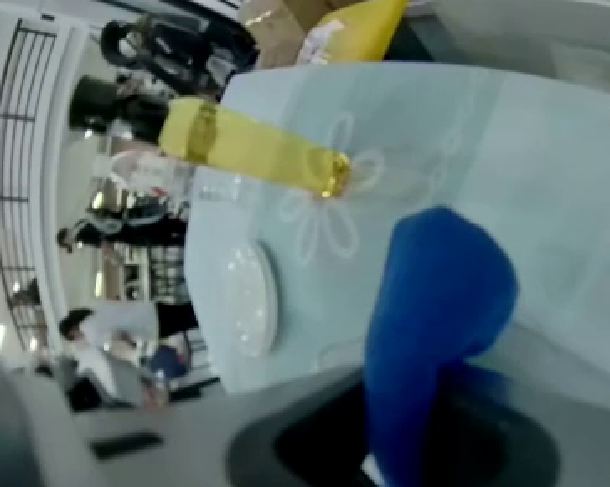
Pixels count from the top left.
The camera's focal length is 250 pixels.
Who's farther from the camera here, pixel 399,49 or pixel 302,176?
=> Pixel 399,49.
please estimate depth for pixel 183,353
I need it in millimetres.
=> 2459 mm.
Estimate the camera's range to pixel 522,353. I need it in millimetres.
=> 104 mm.
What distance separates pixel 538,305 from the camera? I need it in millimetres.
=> 94 mm.
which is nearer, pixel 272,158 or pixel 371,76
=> Pixel 272,158.
